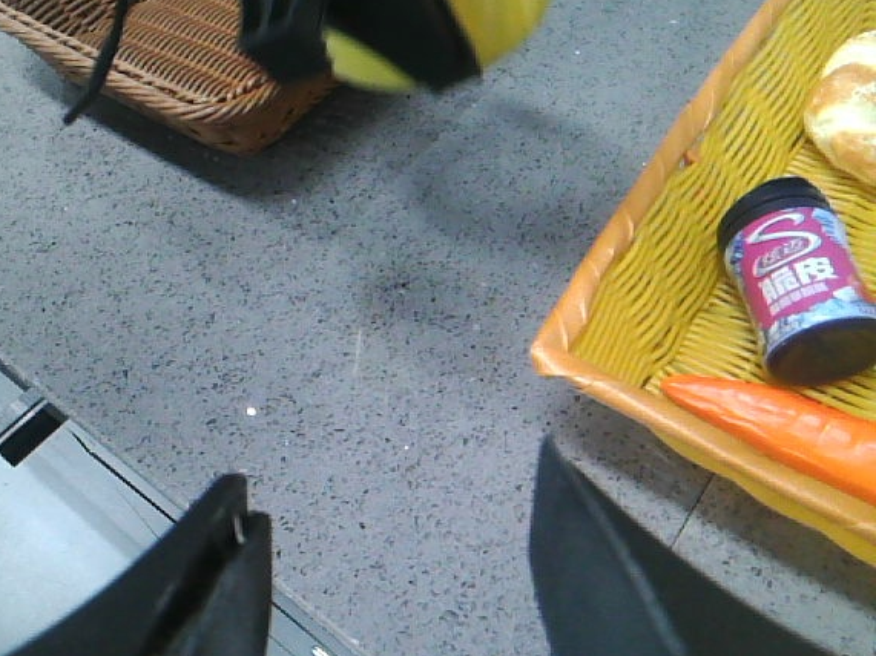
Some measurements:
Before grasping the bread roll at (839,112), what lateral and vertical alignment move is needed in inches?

In the wrist camera view, aligning the jaws with the bread roll at (839,112) takes a move of 8.8 inches right and 1.3 inches up.

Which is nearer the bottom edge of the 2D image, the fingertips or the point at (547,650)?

The point at (547,650) is closer to the bottom edge than the fingertips.

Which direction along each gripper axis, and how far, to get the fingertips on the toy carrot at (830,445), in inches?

Using the gripper's own axes, the move from the fingertips to the toy carrot at (830,445) is 6.3 inches right, 2.8 inches down and 5.8 inches forward.

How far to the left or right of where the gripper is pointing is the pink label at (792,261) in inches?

The side-to-side move that centers the gripper on the pink label at (792,261) is 6.4 inches right.

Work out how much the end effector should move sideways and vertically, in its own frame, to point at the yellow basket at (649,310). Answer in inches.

The sideways and vertical offset from the gripper's axis to the yellow basket at (649,310) is 4.3 inches right and 1.5 inches down.

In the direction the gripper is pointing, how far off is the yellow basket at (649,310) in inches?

For the fingertips to be even with the yellow basket at (649,310), the arm must advance 8.0 inches.

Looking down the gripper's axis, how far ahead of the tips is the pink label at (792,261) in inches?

The along-axis distance from the fingertips to the pink label at (792,261) works out to 7.9 inches.

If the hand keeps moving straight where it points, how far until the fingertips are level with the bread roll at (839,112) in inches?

Ignoring sideways offset, the bread roll at (839,112) is ahead of the fingertips along the tool axis by 11.5 inches.

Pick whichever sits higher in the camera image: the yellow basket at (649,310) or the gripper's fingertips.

In the camera image, the yellow basket at (649,310) appears higher than the gripper's fingertips.

